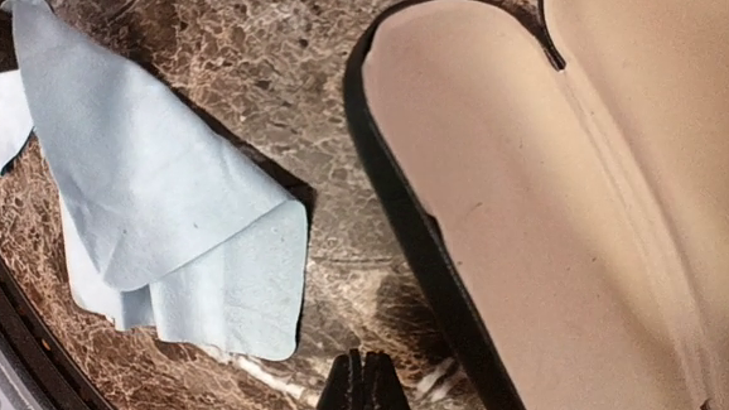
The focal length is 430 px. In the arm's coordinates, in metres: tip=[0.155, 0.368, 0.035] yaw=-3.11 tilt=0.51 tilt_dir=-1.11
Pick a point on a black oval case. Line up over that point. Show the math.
Black oval case: pixel (574, 164)
Where the gripper would land: (381, 332)
Error right in the picture ≈ 0.050 m
Error up in the picture ≈ 0.049 m
Picture right, in the arm's axes = (cos(yaw), sin(yaw)) = (cos(-3.11), sin(-3.11)) = (-1.000, -0.032)
Picture up, in the arm's axes = (-sin(yaw), cos(yaw)) = (0.032, -1.000)
Move = error right · picture right + error up · picture up = 0.050 · (-1.000, -0.032) + 0.049 · (0.032, -1.000) = (-0.048, -0.051) m
Goal = tip + move = (0.155, 0.368) + (-0.048, -0.051) = (0.107, 0.317) m
Distance to move = √((-0.048)² + (-0.051)²) = 0.070 m
Lined up before the move (within 0.02 m)? 0.070 ≥ 0.02, so no
